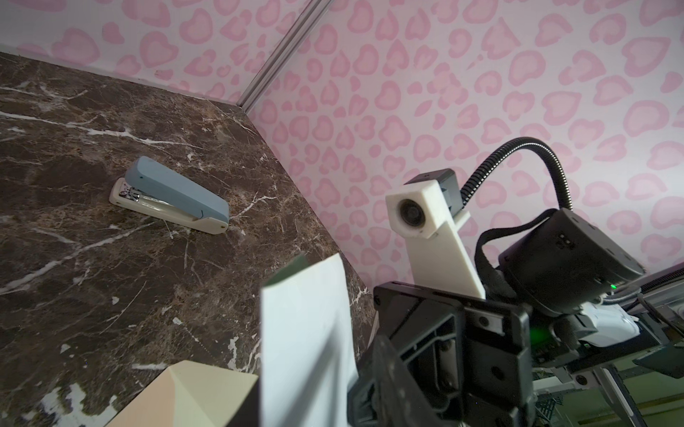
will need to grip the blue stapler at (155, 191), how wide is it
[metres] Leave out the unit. 0.069
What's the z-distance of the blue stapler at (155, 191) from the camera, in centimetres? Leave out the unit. 31.9
